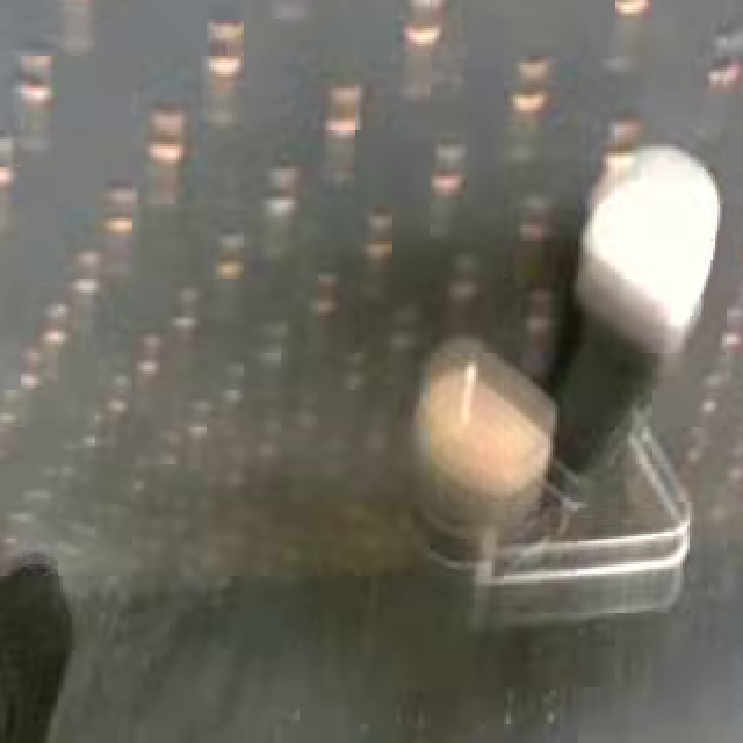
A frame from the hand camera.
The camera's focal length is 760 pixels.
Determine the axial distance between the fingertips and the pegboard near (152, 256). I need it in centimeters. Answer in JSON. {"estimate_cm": 4.1}
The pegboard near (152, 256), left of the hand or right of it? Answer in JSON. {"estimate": "left"}
